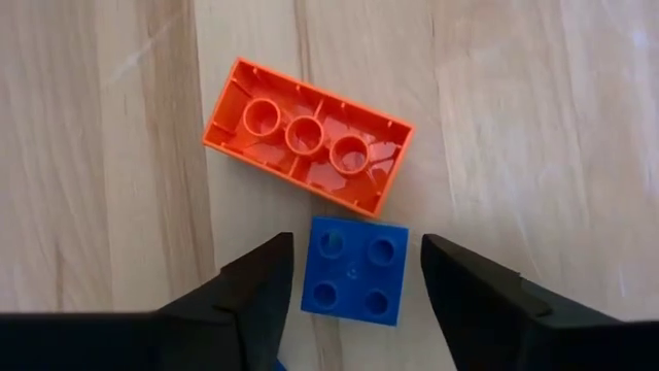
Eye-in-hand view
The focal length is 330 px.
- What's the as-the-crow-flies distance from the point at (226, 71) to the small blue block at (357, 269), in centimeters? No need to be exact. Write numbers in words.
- Nine centimetres
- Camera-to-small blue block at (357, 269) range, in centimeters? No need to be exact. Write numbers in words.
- Eleven centimetres
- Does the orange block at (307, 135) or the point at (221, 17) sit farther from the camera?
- The point at (221, 17)
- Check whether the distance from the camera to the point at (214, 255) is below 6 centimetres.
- No
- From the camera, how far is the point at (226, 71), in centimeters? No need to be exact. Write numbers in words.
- Fourteen centimetres
